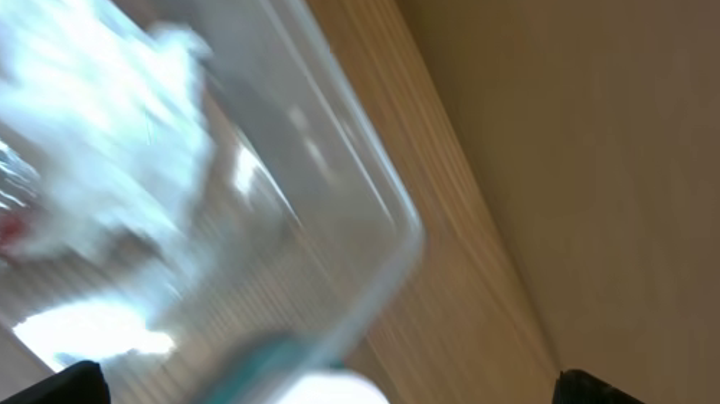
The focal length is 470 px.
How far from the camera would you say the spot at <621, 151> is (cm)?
approximately 30.2 cm

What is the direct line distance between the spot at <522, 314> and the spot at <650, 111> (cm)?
approximately 23.3 cm

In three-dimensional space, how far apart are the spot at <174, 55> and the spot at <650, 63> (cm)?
approximately 25.2 cm

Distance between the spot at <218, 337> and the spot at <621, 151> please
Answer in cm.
approximately 27.4 cm

